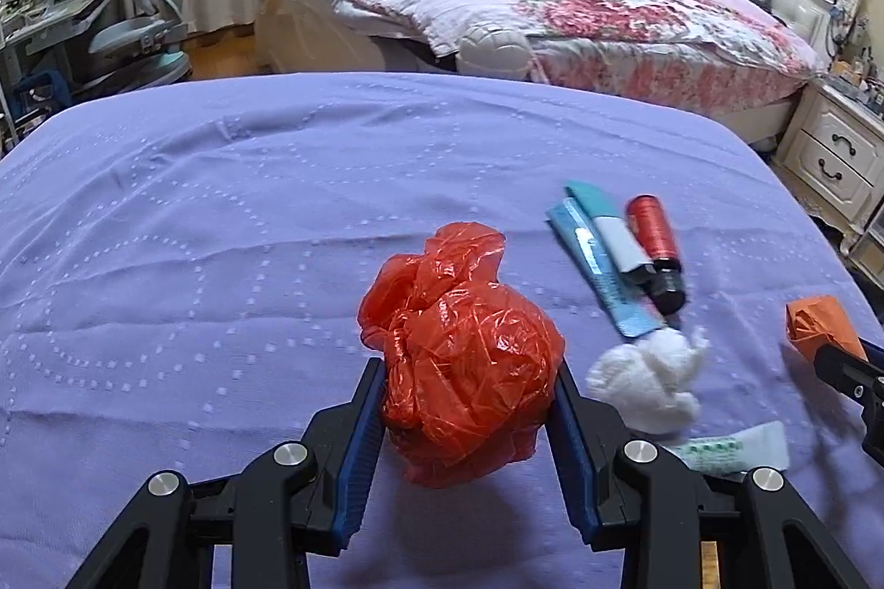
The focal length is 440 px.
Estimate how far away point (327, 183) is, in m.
0.249
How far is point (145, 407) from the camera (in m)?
0.136
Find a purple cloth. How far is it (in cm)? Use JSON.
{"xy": [170, 245], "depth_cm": 19.9}
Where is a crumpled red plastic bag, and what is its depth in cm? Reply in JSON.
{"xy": [464, 343], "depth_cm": 10.3}
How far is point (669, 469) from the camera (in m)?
0.067
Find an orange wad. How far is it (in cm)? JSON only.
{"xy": [817, 320], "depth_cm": 16.8}
